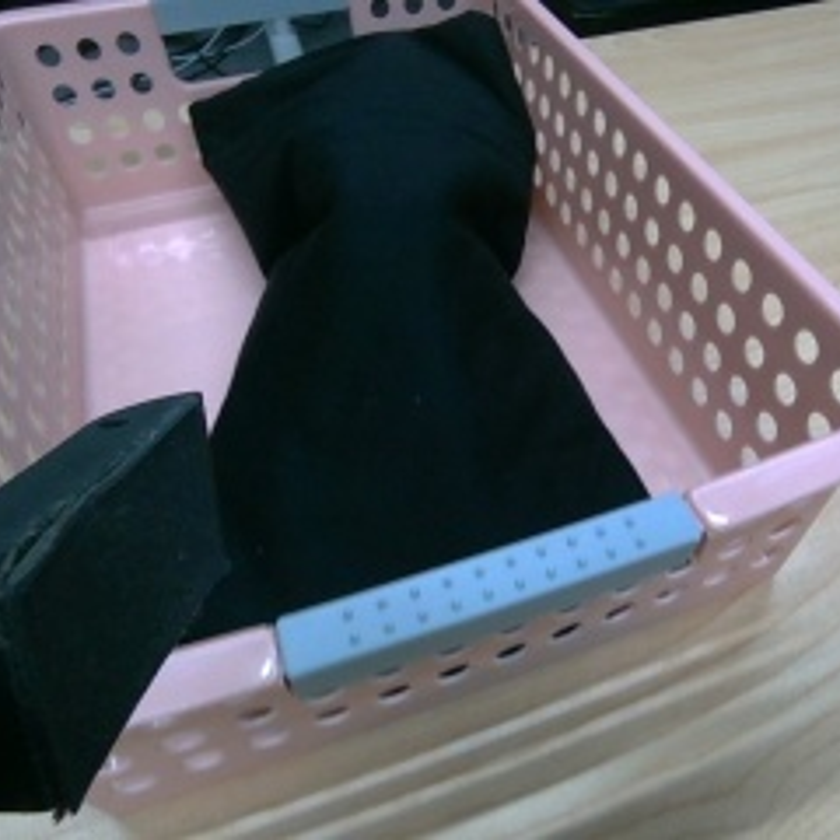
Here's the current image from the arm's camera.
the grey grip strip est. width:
1.5 cm
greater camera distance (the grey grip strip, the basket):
the basket
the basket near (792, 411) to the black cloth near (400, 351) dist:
10.8 cm
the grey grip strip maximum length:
8.0 cm
